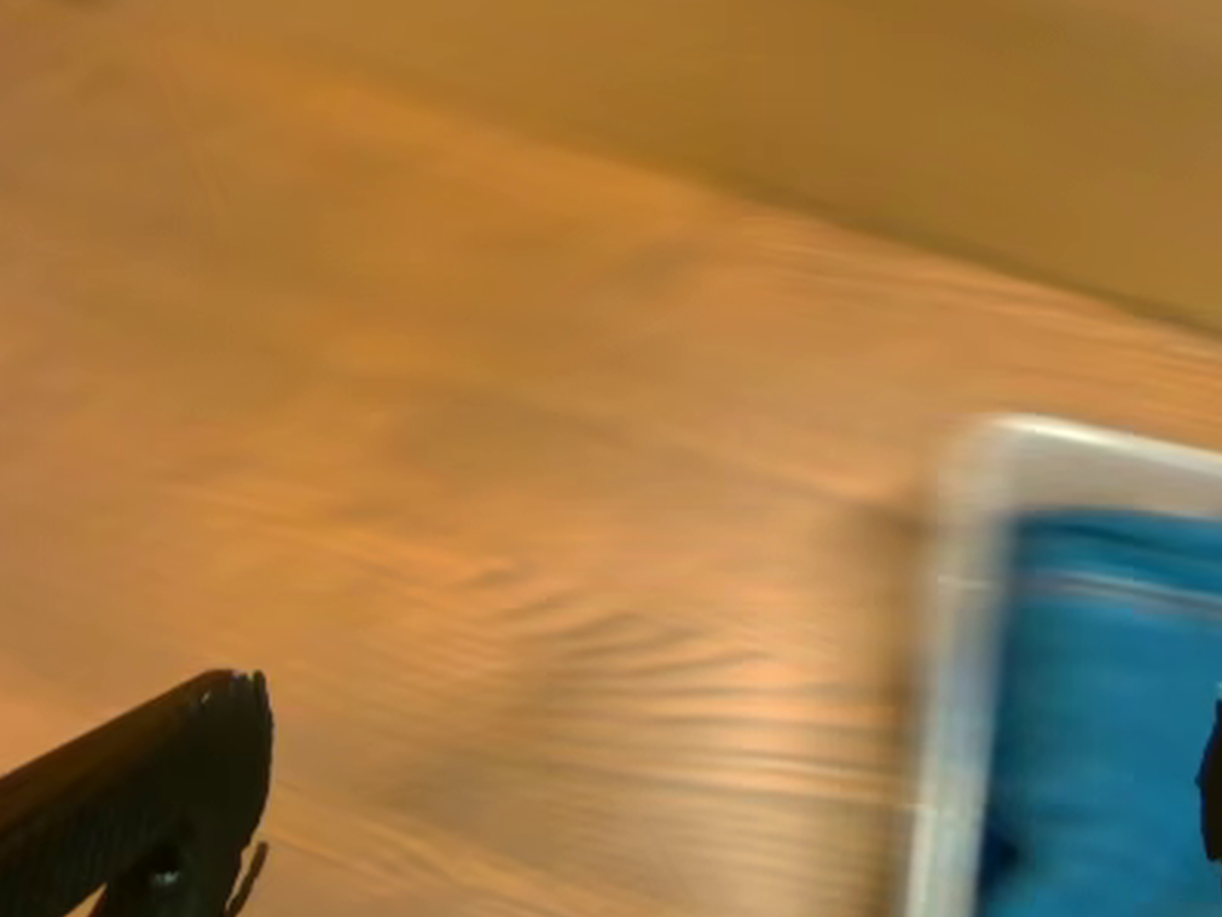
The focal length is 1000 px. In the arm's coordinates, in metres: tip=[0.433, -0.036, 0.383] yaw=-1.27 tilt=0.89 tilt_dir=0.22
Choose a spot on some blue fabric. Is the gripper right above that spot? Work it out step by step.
Blue fabric: pixel (1153, 594)
Going straight down, the gripper lands at: (647, 813)
Offset right in the picture ≈ 0.207 m
Offset up in the picture ≈ 0.086 m
Picture right, in the arm's axes = (cos(yaw), sin(yaw)) = (cos(-1.27), sin(-1.27)) = (0.296, -0.955)
Picture up, in the arm's axes = (-sin(yaw), cos(yaw)) = (0.955, 0.296)
Move = offset right × picture right + offset up × picture up = 0.207 × (0.296, -0.955) + 0.086 × (0.955, 0.296) = (0.143, -0.172) m
Goal = tip + move = (0.433, -0.036) + (0.143, -0.172) = (0.576, -0.208) m
Length of the move = √(0.143² + (-0.172)²) = 0.224 m
Lined up (within 0.02 m)? 0.224 ≥ 0.02, so no
